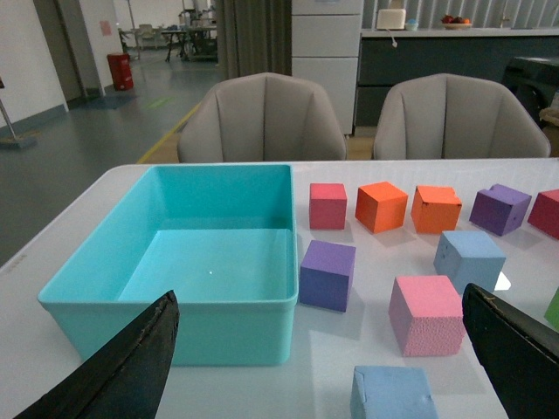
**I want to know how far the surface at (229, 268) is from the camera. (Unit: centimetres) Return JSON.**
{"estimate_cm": 49.8}

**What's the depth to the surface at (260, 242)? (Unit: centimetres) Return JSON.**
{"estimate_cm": 55.3}

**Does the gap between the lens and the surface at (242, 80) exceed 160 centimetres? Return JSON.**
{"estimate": false}

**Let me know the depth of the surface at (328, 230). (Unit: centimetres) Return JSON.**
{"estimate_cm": 58.1}

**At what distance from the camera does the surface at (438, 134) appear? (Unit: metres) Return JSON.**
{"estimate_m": 1.009}

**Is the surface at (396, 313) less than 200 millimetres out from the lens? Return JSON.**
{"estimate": false}

